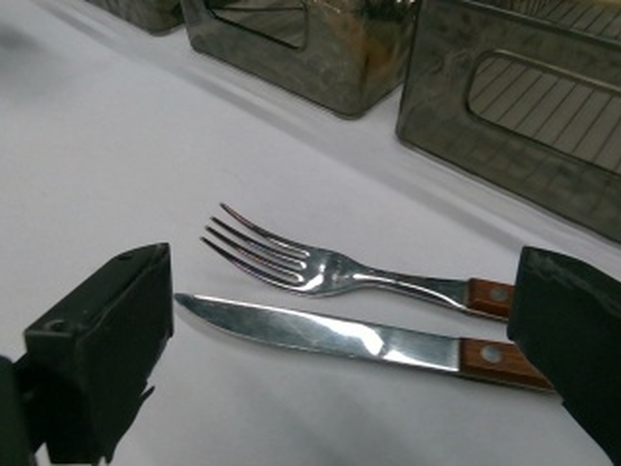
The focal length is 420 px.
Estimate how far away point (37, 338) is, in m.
0.059
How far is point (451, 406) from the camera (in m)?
0.139
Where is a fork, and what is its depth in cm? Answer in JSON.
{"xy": [311, 270], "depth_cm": 17.5}
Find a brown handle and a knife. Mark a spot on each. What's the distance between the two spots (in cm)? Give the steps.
Brown handle: pixel (488, 294), depth ≈ 15.7 cm
Knife: pixel (480, 360), depth ≈ 14.1 cm
Offset across the image ≈ 2.2 cm
Depth offset = 15.7 - 14.1 = 1.6 cm
Distance = √(offset across the image² + depth offset²) = √(2.2² + 1.6²) = 2.7 cm
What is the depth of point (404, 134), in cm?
22.0
